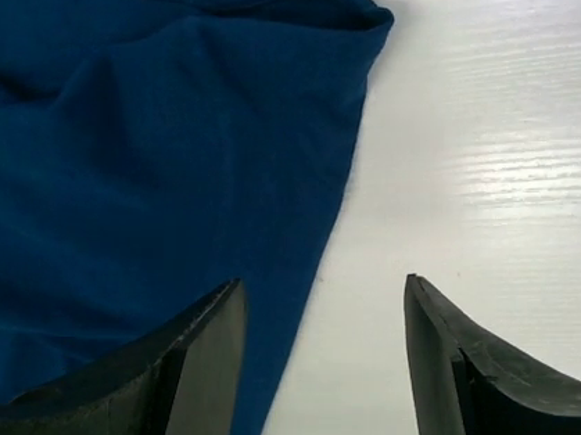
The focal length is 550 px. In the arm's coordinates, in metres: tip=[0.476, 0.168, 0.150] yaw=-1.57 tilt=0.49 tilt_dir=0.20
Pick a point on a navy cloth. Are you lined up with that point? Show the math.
Navy cloth: at (126, 128)
Spot straight below the gripper: (360, 161)
Offset right in the image ≈ -0.106 m
Offset up in the image ≈ 0.018 m
Image right, in the arm's axes = (cos(yaw), sin(yaw)) = (cos(-1.57), sin(-1.57)) = (0.001, -1.000)
Image up, in the arm's axes = (-sin(yaw), cos(yaw)) = (1.000, 0.001)
Move = offset right · image right + offset up · image up = -0.106 · (0.001, -1.000) + 0.018 · (1.000, 0.001) = (0.018, 0.106) m
Target = tip + move = (0.476, 0.168) + (0.018, 0.106) = (0.494, 0.274) m
Distance to move = √(0.018² + 0.106²) = 0.108 m
Lined up (within 0.02 m)? 0.108 ≥ 0.02, so no
